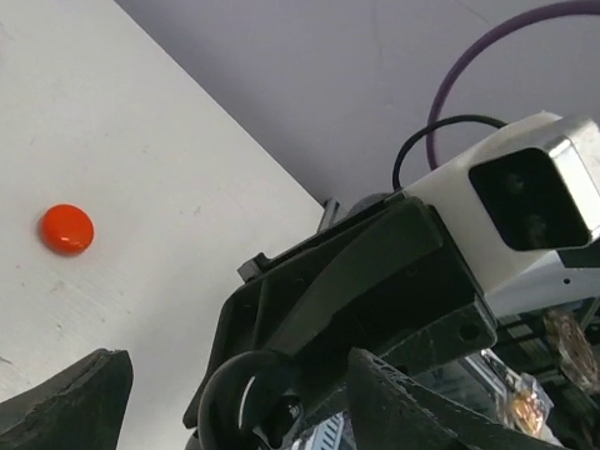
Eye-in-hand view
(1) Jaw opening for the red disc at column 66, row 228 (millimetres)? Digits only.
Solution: 49
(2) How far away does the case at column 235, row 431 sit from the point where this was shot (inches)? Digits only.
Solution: 5.8
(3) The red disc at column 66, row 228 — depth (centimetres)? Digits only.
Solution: 45.1
